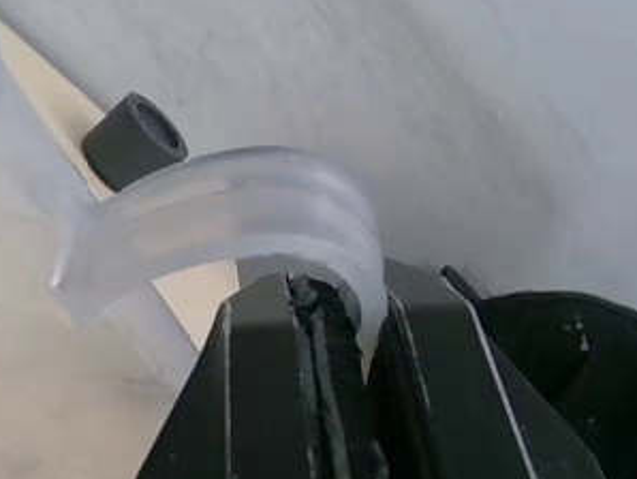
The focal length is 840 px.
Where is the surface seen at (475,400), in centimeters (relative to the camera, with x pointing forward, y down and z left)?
(6.6, 1.3, -1.2)

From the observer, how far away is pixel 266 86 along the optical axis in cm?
80.1

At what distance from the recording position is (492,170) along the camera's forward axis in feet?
2.95

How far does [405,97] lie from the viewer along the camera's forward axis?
84.0 cm

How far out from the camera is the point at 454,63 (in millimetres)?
833

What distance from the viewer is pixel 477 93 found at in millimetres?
854

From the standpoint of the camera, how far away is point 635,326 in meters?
0.86

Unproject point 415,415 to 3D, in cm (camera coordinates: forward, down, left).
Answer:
(6.4, 1.3, -0.7)

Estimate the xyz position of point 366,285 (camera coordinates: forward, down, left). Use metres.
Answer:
(0.078, 0.004, -0.004)

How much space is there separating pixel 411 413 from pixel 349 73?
2.520ft

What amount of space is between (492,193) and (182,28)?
365 millimetres

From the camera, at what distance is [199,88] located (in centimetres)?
78.8

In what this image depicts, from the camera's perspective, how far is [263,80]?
2.622 feet

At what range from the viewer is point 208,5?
29.68 inches
